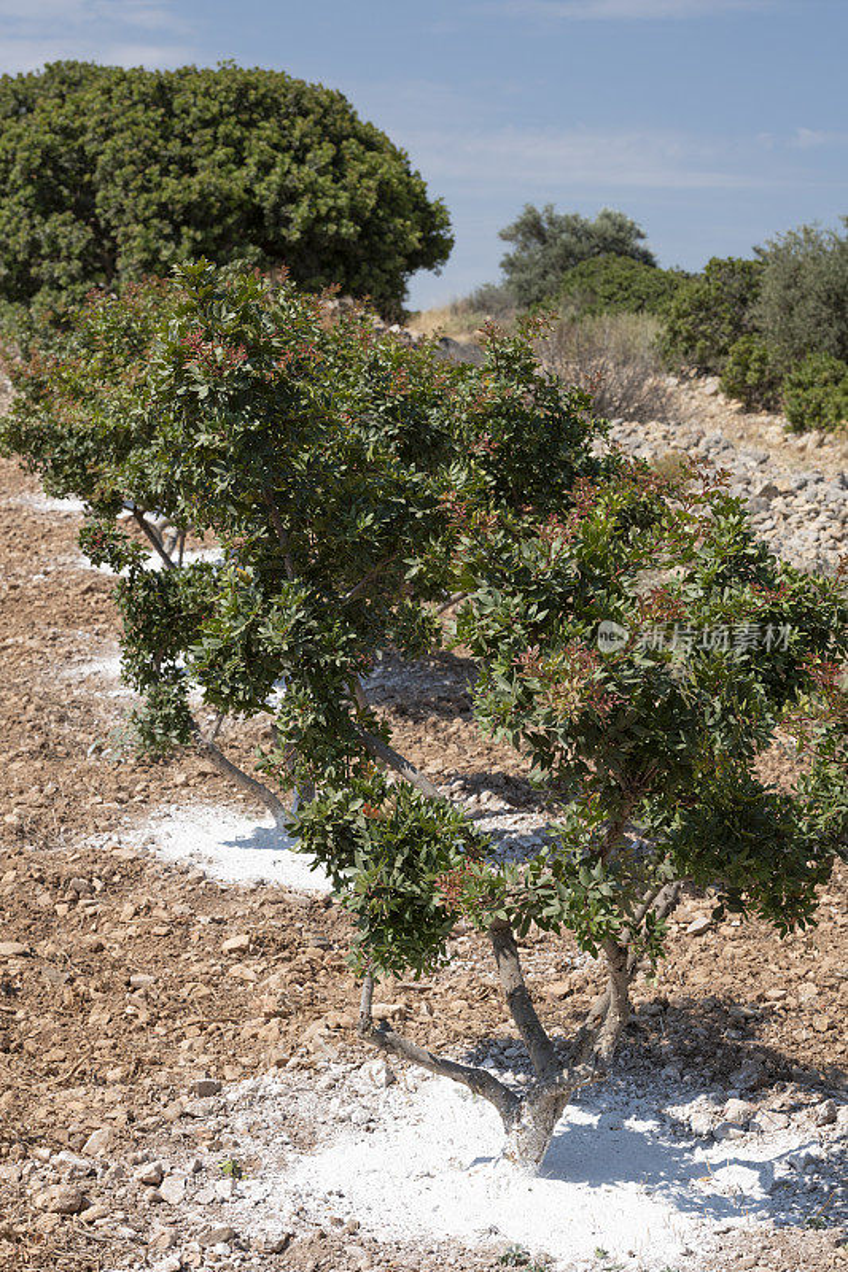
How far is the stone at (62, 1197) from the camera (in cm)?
449.2
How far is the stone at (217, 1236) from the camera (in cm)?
435.5
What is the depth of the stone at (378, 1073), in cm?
543.8
